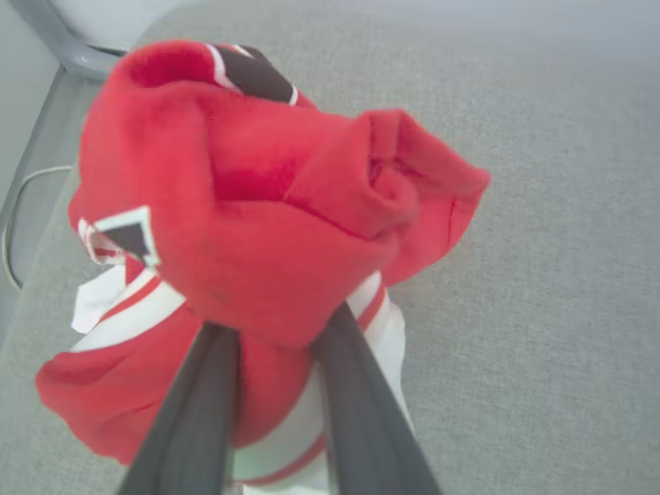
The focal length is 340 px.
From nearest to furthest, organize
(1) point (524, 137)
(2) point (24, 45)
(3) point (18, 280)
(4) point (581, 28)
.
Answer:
(1) point (524, 137)
(4) point (581, 28)
(2) point (24, 45)
(3) point (18, 280)

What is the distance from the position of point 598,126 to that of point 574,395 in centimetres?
19.2

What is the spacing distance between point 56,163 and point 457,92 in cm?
67.9

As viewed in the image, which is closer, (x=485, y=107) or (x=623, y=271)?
(x=623, y=271)

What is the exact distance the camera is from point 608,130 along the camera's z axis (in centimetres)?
25.7

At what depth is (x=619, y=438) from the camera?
20.0cm

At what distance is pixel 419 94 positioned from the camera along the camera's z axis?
0.816ft

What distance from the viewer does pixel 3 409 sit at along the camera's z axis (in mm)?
187

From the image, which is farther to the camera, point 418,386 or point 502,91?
point 502,91

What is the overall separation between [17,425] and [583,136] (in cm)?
42.7

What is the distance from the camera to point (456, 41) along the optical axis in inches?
10.68

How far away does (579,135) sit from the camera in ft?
0.827

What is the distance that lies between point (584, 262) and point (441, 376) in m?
0.119

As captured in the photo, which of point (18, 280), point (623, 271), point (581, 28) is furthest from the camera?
point (18, 280)

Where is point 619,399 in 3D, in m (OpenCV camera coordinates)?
(0.167, 0.088, 0.205)

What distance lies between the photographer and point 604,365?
0.684ft

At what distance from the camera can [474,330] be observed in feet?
0.676

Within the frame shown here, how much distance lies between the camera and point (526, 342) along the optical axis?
0.207 meters

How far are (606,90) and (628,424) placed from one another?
0.789 ft

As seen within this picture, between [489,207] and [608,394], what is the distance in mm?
127

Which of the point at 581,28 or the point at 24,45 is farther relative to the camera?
the point at 24,45

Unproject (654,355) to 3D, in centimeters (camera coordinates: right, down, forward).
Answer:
(19.5, 6.5, 21.3)

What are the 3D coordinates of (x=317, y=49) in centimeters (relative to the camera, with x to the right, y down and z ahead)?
(-1.0, -15.4, 25.5)
